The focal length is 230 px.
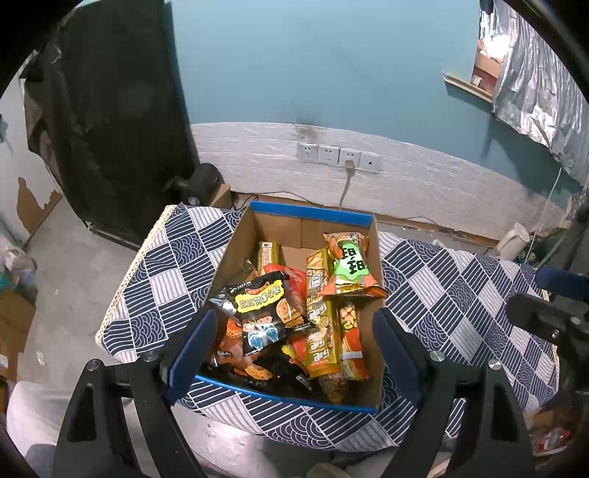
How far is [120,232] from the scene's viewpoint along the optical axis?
878 millimetres

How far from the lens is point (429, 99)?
553mm

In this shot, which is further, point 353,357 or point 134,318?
point 134,318

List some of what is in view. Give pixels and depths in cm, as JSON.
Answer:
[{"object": "snack packets", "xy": [294, 313], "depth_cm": 24.9}, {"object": "cardboard box", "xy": [313, 215], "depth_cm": 39.6}]

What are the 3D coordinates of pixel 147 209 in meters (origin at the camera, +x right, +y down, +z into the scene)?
(-0.605, -0.162, 0.789)

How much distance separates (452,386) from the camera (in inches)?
2.02

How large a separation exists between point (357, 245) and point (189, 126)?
3.161 feet

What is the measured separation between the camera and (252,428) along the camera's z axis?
250 mm

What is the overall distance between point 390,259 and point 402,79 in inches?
24.56

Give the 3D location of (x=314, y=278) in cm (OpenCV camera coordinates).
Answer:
(3.2, 4.5, 33.9)

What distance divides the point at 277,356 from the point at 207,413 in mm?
165

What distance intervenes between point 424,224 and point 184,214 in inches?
40.86

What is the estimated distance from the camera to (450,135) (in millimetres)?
625

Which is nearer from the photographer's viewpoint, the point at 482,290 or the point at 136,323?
the point at 136,323

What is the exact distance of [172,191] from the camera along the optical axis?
0.891 m

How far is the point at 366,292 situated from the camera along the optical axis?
0.902ft

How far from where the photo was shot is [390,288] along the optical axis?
1.291ft

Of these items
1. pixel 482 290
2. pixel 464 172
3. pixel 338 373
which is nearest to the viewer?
pixel 338 373
